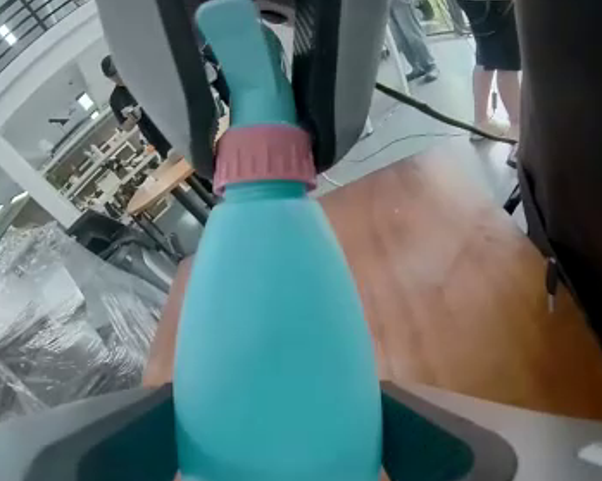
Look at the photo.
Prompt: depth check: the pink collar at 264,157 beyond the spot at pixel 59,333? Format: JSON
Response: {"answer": false}

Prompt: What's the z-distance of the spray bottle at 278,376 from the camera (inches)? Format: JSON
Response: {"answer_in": 2.2}

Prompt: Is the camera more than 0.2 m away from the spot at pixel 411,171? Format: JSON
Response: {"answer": true}

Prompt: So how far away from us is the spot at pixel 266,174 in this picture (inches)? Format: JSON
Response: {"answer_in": 2.6}

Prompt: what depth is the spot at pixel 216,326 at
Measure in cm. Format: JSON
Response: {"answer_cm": 6.0}

